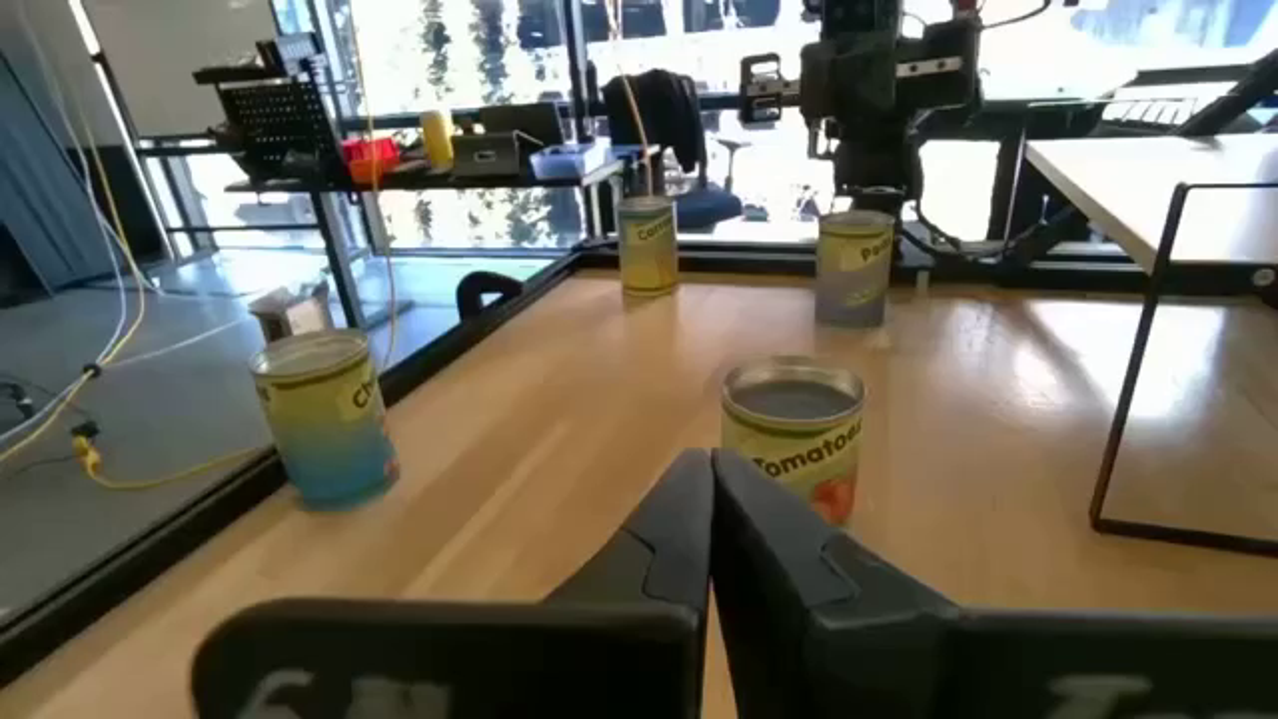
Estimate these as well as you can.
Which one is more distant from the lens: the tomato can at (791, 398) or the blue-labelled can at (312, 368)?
The blue-labelled can
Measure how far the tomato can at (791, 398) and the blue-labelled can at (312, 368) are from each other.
0.269m
